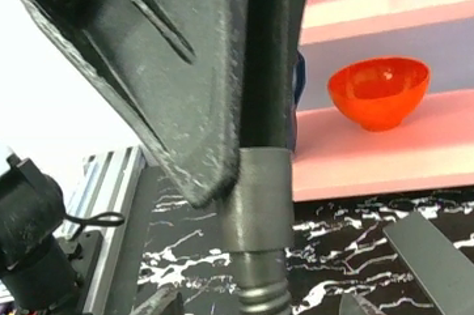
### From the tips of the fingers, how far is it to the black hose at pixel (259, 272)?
around 2.3cm

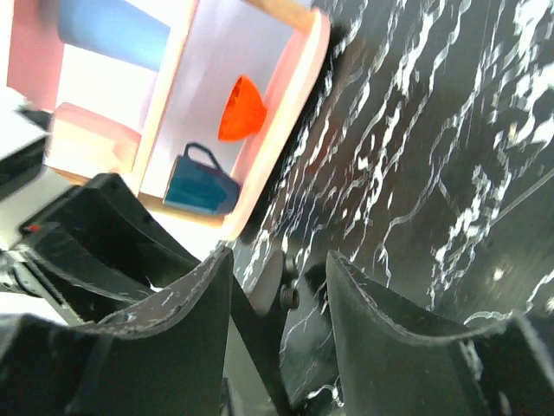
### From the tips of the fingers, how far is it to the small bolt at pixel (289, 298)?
around 16.3cm

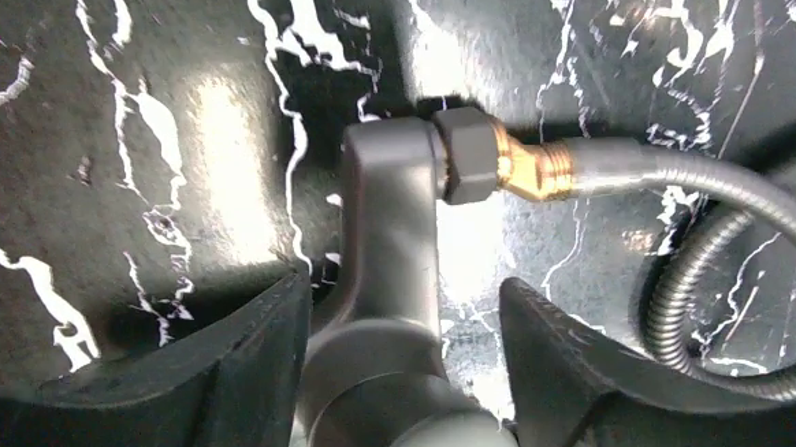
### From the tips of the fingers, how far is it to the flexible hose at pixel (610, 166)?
around 8.0cm

